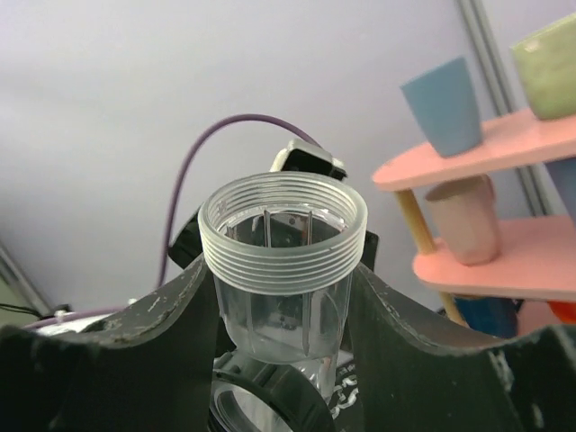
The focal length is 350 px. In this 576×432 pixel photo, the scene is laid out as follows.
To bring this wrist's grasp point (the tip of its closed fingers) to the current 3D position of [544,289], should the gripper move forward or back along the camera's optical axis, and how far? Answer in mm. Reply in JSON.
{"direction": "forward", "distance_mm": 247}

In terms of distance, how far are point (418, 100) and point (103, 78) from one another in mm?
552

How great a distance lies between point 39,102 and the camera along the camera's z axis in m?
0.633

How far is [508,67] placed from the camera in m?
0.687

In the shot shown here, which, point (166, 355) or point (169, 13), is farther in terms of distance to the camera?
point (169, 13)

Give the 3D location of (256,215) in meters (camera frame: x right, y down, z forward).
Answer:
(-0.014, -0.002, 0.146)

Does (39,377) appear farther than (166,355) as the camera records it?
No

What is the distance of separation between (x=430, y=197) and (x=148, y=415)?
19.28 inches

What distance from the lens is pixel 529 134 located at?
0.375 meters

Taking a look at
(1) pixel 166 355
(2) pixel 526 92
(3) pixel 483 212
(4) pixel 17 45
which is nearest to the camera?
(1) pixel 166 355

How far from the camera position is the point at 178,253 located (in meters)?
0.360

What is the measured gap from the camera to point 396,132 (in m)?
0.717

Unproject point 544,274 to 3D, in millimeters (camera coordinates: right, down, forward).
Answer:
(301, 64, 414)

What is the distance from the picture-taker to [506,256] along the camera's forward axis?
482 mm

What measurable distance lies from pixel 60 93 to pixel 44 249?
29.9 cm

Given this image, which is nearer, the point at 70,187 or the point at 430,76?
the point at 430,76

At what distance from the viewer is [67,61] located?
0.626m

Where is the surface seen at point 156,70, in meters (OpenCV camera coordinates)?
(-0.250, -0.275, 0.645)

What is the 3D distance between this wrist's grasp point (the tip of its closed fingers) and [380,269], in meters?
0.650

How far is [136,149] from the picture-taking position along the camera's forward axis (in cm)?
66.6

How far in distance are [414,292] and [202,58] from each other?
648 millimetres

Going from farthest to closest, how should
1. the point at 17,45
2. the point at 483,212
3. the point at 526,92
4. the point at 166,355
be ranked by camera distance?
the point at 17,45, the point at 483,212, the point at 526,92, the point at 166,355

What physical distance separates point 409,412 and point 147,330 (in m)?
0.061

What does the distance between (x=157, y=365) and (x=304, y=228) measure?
0.090 metres

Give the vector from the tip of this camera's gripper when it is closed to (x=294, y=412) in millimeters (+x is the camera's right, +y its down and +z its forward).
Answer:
(3, 71, 14)

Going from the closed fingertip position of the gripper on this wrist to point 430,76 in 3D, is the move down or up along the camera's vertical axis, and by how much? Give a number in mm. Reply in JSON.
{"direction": "up", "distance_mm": 186}

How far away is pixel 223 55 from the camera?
25.74 inches
